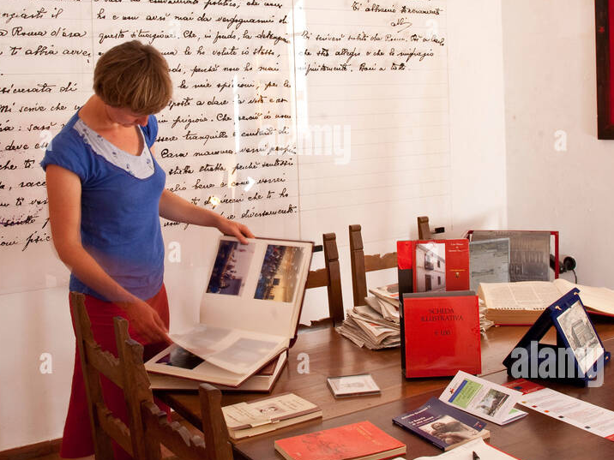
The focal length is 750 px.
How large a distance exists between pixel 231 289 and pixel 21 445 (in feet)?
5.44

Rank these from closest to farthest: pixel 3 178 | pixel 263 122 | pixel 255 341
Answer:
pixel 255 341 → pixel 3 178 → pixel 263 122

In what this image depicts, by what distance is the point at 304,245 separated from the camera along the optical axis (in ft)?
7.19

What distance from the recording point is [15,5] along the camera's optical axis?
308 centimetres

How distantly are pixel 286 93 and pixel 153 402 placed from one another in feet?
7.88

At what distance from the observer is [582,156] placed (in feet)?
13.5

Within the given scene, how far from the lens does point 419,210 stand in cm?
427

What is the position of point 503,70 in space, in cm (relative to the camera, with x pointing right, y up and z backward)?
(119, 97, -452)

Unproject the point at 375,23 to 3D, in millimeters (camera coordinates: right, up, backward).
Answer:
(367, 1115, -4008)

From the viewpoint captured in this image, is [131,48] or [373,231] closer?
[131,48]

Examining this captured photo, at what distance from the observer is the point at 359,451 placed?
1574 mm

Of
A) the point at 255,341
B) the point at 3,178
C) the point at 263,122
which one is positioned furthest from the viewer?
the point at 263,122

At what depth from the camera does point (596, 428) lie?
5.45 ft

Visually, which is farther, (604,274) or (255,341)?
(604,274)

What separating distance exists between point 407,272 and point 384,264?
784 millimetres

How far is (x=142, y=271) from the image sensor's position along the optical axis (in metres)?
2.41

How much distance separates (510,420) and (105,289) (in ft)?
3.80

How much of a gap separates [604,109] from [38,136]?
9.21 feet

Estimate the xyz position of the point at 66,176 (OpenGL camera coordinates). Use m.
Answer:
(-0.69, 0.15, -2.15)

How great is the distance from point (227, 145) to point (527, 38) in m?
1.94

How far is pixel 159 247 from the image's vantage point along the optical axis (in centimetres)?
250

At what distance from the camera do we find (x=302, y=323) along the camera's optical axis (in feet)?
11.9

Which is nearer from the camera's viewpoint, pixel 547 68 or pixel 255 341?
pixel 255 341
